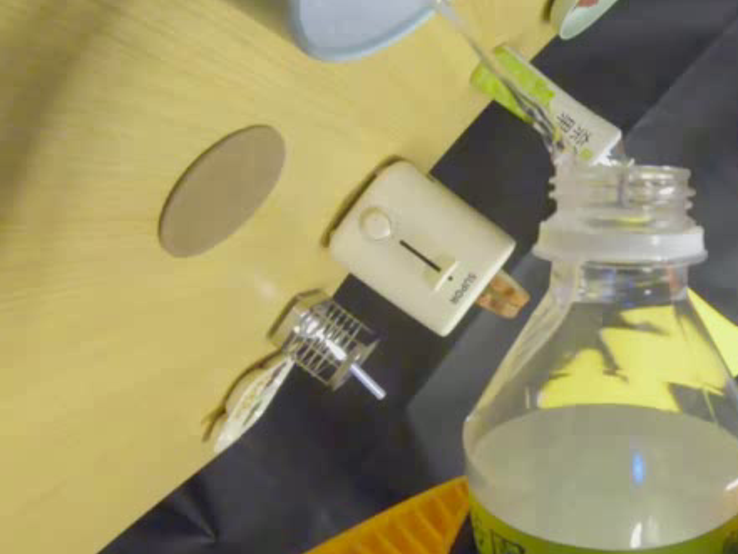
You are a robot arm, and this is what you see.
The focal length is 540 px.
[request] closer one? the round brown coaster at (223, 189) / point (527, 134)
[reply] The nearer one is the round brown coaster at (223, 189).
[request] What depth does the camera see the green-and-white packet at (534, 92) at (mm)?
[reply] Maybe 493mm.
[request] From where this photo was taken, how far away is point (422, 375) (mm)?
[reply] It's about 860mm away.
